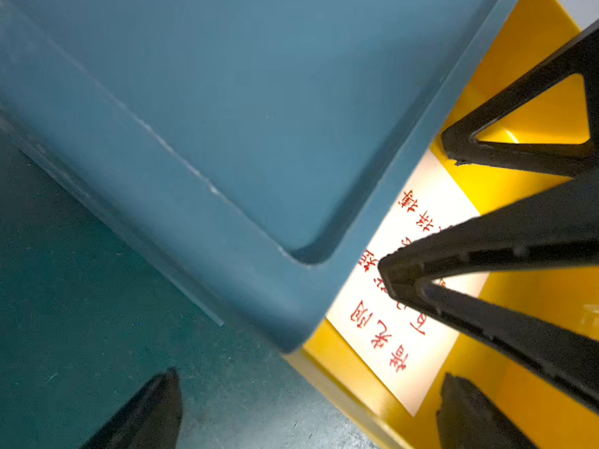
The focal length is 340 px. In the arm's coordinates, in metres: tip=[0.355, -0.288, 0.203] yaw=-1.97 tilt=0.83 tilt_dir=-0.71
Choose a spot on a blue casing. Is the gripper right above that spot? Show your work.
Blue casing: at (250, 66)
Where the gripper would land: (234, 350)
Gap right in the picture ≈ -0.026 m (measured parallel to the ground, though from here the point appears right of the landing spot)
Gap up in the picture ≈ 0.074 m
Picture right, in the arm's axes = (cos(yaw), sin(yaw)) = (cos(-1.97), sin(-1.97)) = (-0.389, -0.921)
Picture up, in the arm's axes = (-sin(yaw), cos(yaw)) = (0.921, -0.389)
Move = gap right × picture right + gap up × picture up = -0.026 × (-0.389, -0.921) + 0.074 × (0.921, -0.389) = (0.078, -0.005) m
Goal = tip + move = (0.355, -0.288) + (0.078, -0.005) = (0.433, -0.293) m
Length of the move = √(0.078² + (-0.005)²) = 0.078 m
Lined up (within 0.02 m)? 0.078 ≥ 0.02, so no
